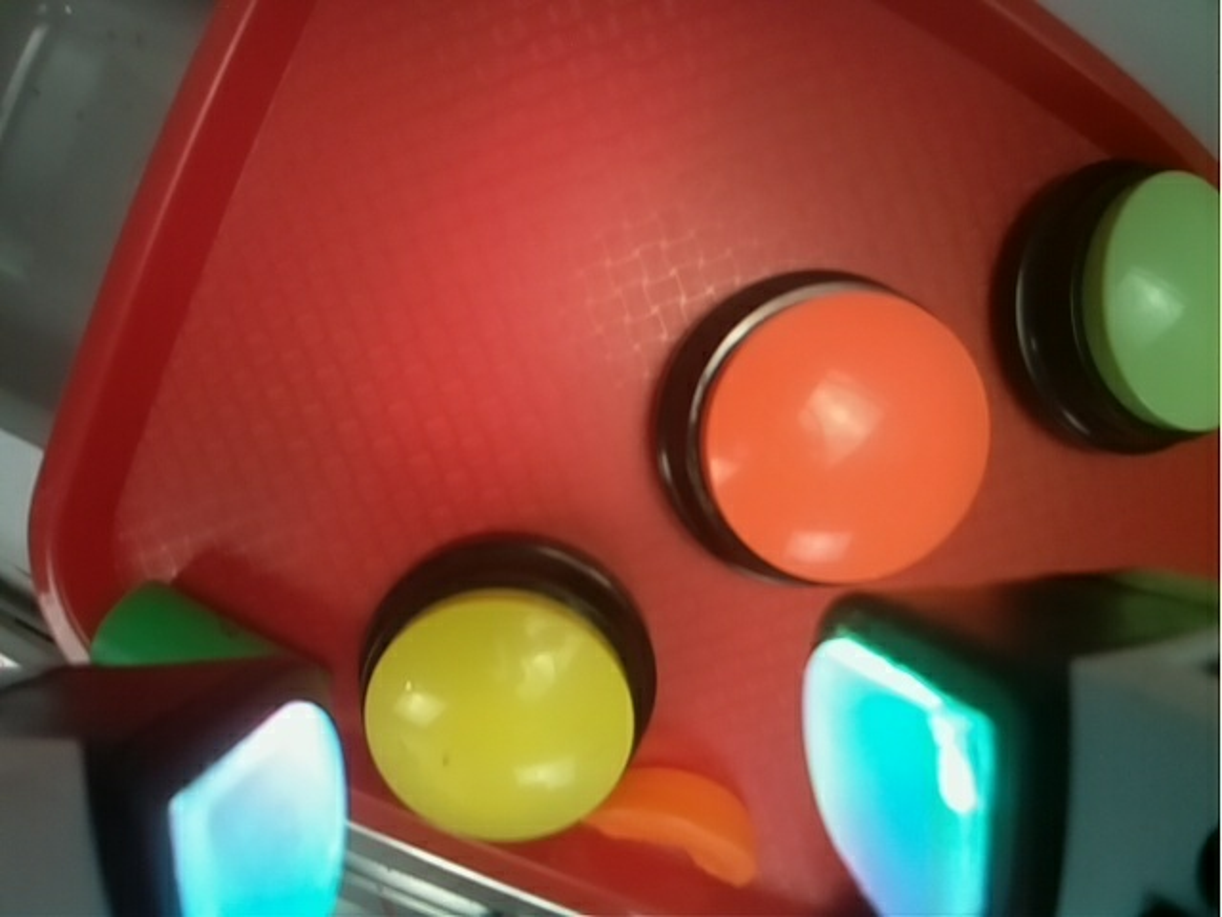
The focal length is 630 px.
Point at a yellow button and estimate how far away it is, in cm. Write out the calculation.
Location: (499, 702)
Endpoints: (365, 715), (632, 715)
Size in pixels = 632 − 365 = 267 px
Physical size ≈ 6.6 cm
Depth = focal length × physical size ÷ size in pixels = 630 × 6.6 ÷ 267 = 15.6 cm
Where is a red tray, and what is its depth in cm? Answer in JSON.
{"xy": [430, 234], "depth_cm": 17.1}
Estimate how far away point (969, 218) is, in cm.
17.3
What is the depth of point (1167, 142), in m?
0.155
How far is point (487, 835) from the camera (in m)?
0.159
